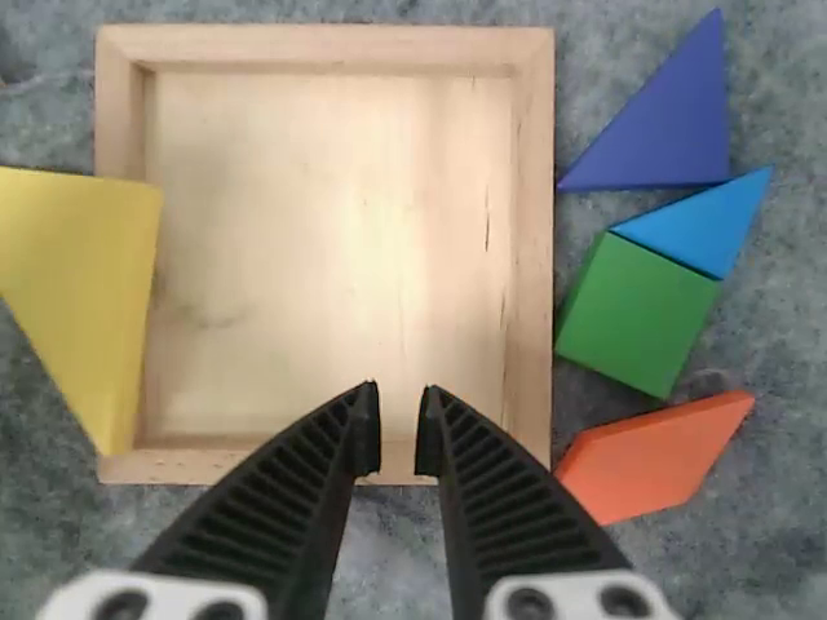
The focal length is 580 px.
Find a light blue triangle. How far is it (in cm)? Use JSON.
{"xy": [706, 218], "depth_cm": 16.1}
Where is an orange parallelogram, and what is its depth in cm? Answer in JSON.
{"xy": [653, 452], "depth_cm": 16.0}
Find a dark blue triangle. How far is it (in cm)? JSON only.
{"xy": [667, 122], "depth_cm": 16.0}
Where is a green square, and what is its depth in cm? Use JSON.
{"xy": [633, 310], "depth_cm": 15.9}
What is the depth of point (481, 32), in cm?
15.9
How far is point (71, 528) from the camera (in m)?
0.164
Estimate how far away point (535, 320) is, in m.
0.164
